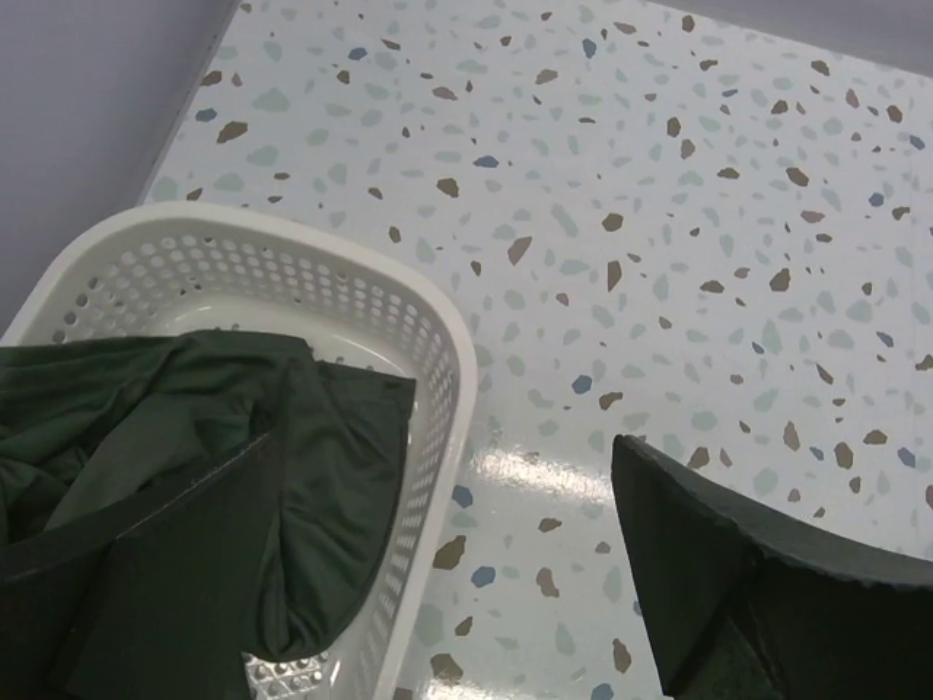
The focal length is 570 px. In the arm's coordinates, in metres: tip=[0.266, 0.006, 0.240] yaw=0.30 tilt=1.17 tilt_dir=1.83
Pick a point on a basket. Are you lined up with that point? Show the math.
Basket: at (436, 366)
Where the gripper would land if lowered vertically: (432, 495)
Offset right in the image ≈ 0.002 m
Offset up in the image ≈ 0.080 m
Image right, in the arm's axes = (cos(yaw), sin(yaw)) = (cos(0.30), sin(0.30)) = (0.955, 0.296)
Image up, in the arm's axes = (-sin(yaw), cos(yaw)) = (-0.296, 0.955)
Move = offset right · image right + offset up · image up = 0.002 · (0.955, 0.296) + 0.080 · (-0.296, 0.955) = (-0.022, 0.077) m
Target = tip + move = (0.266, 0.006) + (-0.022, 0.077) = (0.244, 0.083) m
Length of the move = √((-0.022)² + 0.077²) = 0.080 m
Lined up (within 0.02 m)? 0.080 ≥ 0.02, so no
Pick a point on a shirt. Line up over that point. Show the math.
Shirt: at (188, 401)
Where the gripper would land if lowered vertically: (432, 495)
Offset right in the image ≈ -0.148 m
Offset up in the image ≈ 0.059 m
Image right, in the arm's axes = (cos(yaw), sin(yaw)) = (cos(0.30), sin(0.30)) = (0.955, 0.296)
Image up, in the arm's axes = (-sin(yaw), cos(yaw)) = (-0.296, 0.955)
Move = offset right · image right + offset up · image up = -0.148 · (0.955, 0.296) + 0.059 · (-0.296, 0.955) = (-0.159, 0.013) m
Target = tip + move = (0.266, 0.006) + (-0.159, 0.013) = (0.107, 0.019) m
Length of the move = √((-0.159)² + 0.013²) = 0.160 m
Lined up before moving (within 0.02 m)? 0.160 ≥ 0.02, so no
